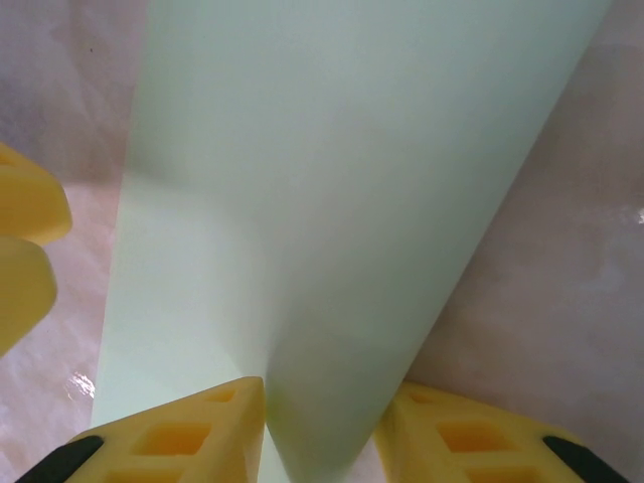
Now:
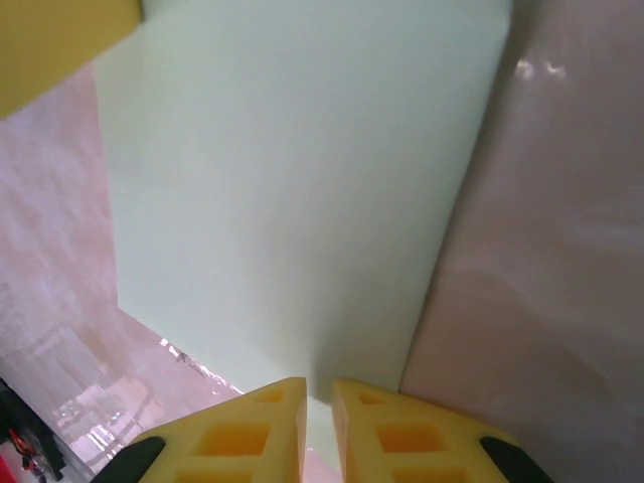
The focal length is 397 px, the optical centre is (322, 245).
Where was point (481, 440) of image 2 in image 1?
on the gripper
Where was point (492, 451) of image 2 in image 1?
on the gripper
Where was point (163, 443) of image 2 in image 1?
on the gripper
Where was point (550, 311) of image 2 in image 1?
out of view
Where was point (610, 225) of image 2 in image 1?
out of view
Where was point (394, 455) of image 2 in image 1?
on the gripper
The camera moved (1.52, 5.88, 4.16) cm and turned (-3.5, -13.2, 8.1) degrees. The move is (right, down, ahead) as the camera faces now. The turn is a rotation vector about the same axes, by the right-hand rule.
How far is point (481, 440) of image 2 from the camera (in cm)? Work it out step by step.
Match in image 1: it moves with the camera, so can't triangulate
Estimated depth ≈ 6.2 cm
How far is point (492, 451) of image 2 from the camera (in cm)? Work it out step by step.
Match in image 1: it moves with the camera, so can't triangulate
Estimated depth ≈ 5.9 cm
